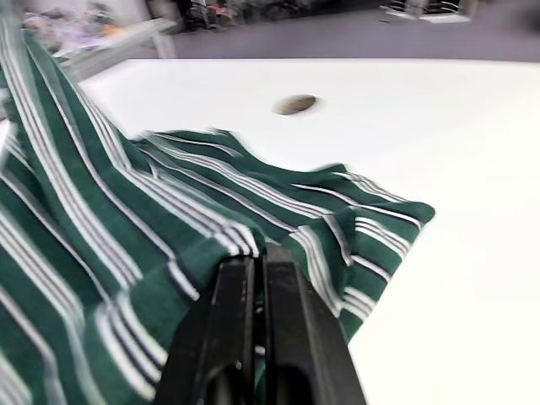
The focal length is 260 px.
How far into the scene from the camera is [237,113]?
1.178 feet

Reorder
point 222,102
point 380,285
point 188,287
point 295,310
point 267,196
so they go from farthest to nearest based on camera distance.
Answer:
1. point 222,102
2. point 267,196
3. point 380,285
4. point 188,287
5. point 295,310

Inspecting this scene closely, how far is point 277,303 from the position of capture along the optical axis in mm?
64

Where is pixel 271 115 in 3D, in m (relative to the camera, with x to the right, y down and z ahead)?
(0.004, -0.138, 0.335)

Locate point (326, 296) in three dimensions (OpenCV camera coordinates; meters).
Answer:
(0.028, 0.037, 0.123)

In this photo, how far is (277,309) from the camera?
63 millimetres

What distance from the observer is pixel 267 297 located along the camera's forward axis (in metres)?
0.066

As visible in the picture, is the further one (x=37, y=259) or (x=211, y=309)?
(x=37, y=259)

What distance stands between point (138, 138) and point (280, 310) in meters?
0.315

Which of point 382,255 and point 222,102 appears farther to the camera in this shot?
point 222,102

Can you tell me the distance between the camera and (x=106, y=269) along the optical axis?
166mm

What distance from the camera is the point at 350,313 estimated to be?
126 mm

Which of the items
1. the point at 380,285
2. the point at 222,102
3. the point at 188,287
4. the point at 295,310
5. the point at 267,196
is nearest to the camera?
the point at 295,310

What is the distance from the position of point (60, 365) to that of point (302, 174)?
202mm

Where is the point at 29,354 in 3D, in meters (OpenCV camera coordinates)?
(-0.132, 0.074, 0.138)

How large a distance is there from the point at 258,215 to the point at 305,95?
0.794ft

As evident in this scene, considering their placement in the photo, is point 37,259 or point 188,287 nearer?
point 188,287

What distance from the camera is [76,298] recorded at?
0.160 meters

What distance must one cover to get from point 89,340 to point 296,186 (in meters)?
0.166

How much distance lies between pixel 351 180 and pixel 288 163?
7.3 centimetres

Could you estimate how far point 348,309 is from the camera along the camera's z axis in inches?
4.96

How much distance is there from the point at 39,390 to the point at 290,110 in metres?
0.341

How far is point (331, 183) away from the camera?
20.6 cm
